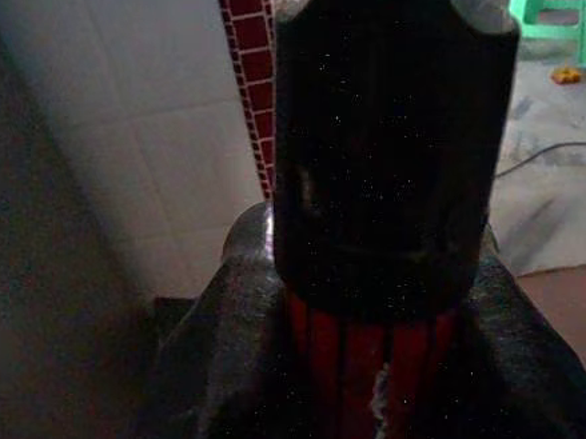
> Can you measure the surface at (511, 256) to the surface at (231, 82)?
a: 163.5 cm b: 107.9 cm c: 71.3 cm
c
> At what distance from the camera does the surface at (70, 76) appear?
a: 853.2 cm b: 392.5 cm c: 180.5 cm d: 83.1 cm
d
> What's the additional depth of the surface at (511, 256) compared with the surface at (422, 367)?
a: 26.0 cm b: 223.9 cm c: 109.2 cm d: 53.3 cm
c
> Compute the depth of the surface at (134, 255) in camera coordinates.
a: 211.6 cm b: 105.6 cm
b
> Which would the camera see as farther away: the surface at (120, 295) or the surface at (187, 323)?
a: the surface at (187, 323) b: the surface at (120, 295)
b
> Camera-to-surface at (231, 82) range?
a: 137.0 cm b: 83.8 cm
b
